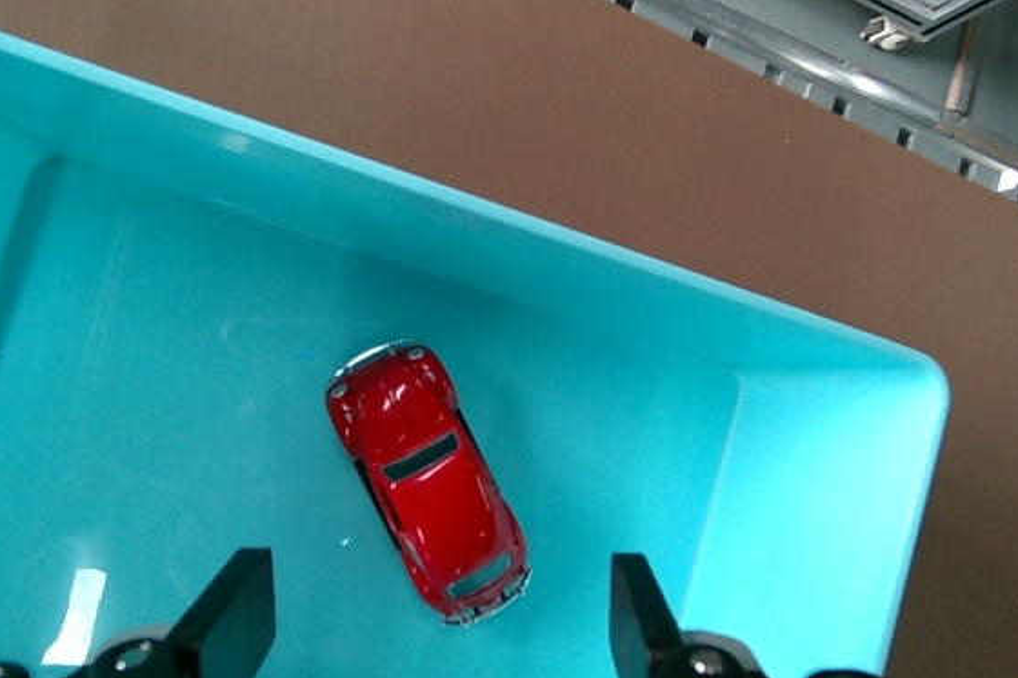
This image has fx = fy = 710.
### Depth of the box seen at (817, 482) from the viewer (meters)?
Estimated at 0.259 m.

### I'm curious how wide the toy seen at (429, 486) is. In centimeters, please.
4.3 cm, roughly.

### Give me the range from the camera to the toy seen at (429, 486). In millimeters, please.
Close to 251 mm.

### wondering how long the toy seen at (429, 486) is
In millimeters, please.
111 mm end to end.

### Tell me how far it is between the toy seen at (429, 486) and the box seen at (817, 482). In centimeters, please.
It comes to 14.3 cm.

